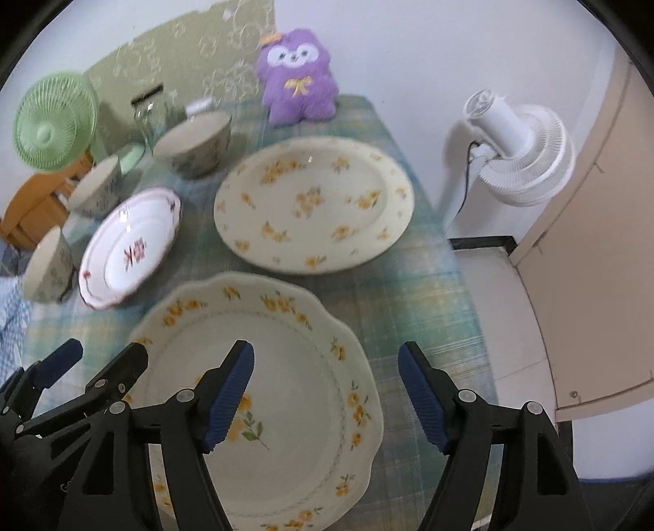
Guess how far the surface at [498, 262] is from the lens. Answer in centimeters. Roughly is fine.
105cm.

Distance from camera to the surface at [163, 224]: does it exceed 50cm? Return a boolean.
False

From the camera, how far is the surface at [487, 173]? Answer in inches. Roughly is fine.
18in.

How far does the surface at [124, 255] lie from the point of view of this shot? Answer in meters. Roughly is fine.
0.25m.

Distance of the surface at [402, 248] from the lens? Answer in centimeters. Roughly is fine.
24cm.

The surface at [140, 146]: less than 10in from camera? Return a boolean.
False

